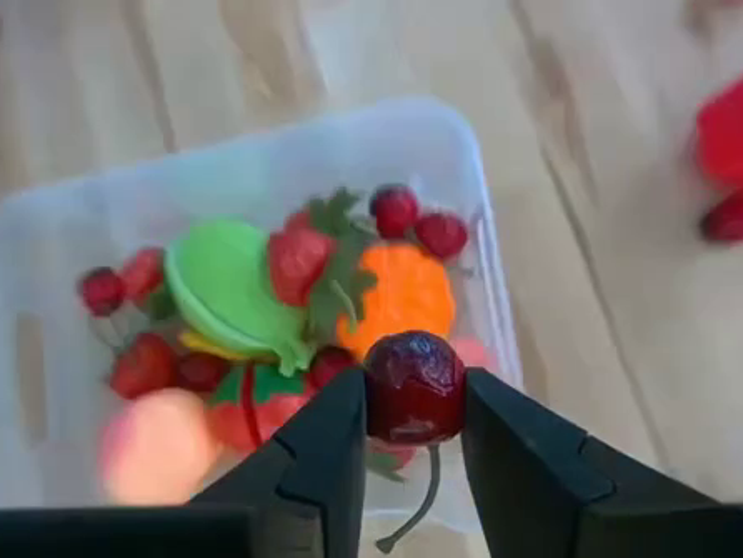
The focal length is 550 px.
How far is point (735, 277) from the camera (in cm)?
22.6
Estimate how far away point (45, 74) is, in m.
0.319
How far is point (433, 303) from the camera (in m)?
0.217
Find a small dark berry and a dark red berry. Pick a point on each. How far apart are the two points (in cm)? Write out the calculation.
Small dark berry: at (735, 219), depth ≈ 21.6 cm
Dark red berry: at (413, 383), depth ≈ 10.2 cm
Offset in the image plane ≈ 14.5 cm
Depth offset = 21.6 − 10.2 = 11.4 cm
Total distance = √(offset in the image plane² + depth offset²) = √(14.5² + 11.4²) = 18.4 cm
